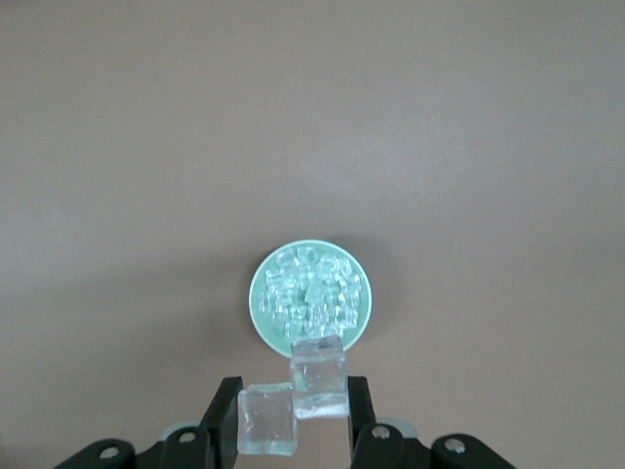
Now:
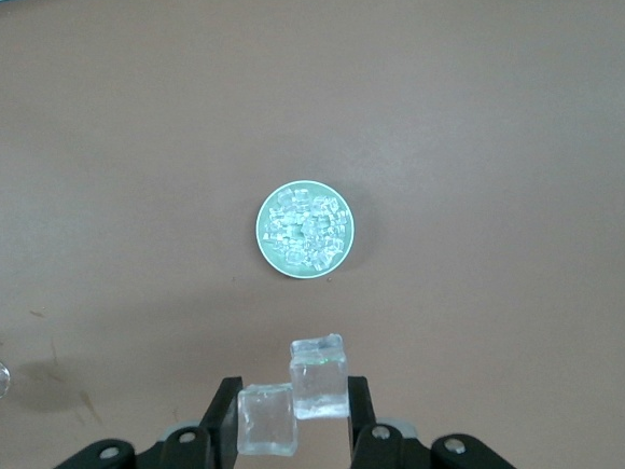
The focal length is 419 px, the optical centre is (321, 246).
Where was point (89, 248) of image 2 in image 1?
[44, 313]
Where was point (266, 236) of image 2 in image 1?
[262, 306]
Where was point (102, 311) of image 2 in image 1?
[61, 389]
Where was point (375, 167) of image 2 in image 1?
[396, 217]
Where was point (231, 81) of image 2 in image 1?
[218, 110]
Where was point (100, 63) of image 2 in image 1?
[55, 85]
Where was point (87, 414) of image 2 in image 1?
out of view
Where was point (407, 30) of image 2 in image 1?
[438, 48]
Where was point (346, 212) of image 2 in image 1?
[361, 277]
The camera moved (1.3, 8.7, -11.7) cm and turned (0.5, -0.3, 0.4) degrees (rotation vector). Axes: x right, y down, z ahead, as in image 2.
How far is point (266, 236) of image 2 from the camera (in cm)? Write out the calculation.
Same point in image 1: (262, 306)
Lens distortion: small
Without the rotation = (262, 306) rotated by (-0.5, 0.3, -0.4) degrees = (265, 310)
Shift in y = 310 - 236 = 74 px
Pixels from centre = 310 - 246 = 64 px
Depth = (focal length × move down - pixels from centre × move ahead) / shift = (419 × 8.7 - 64 × (-11.7)) / 74 = (3645.3 - (-748.8)) / 74 = 4394.1 / 74 = 59.4 cm
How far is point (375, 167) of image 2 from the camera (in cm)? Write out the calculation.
Same point in image 1: (396, 217)
Lens distortion: small
Without the rotation = (396, 217) rotated by (-0.5, 0.3, -0.4) degrees = (398, 220)
Shift in y = 220 - 167 = 53 px
Pixels from centre = 220 - 246 = -26 px
Depth = (focal length × move down - pixels from centre × move ahead) / shift = (419 × 8.7 - (-26) × (-11.7)) / 53 = (3645.3 - 304.2) / 53 = 3341.1 / 53 = 63.0 cm
